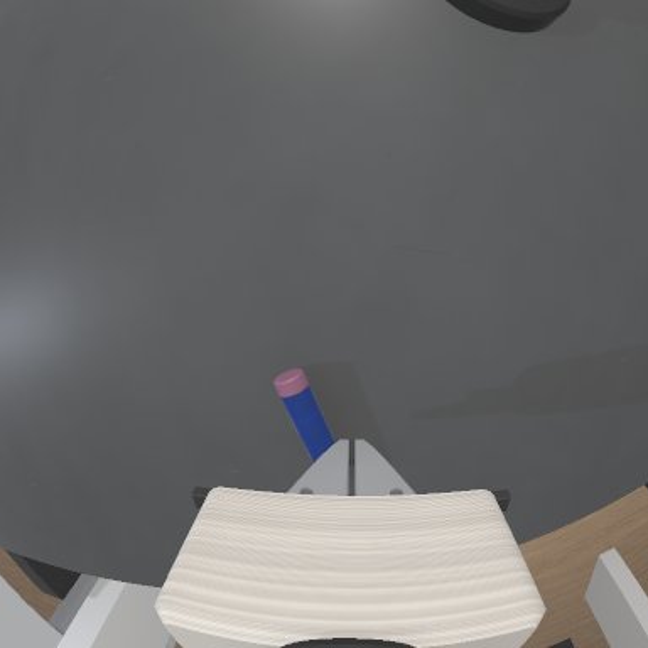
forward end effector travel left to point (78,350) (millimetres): 22
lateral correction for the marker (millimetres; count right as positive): -24
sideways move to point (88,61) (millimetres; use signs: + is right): -175
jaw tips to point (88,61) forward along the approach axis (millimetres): 23
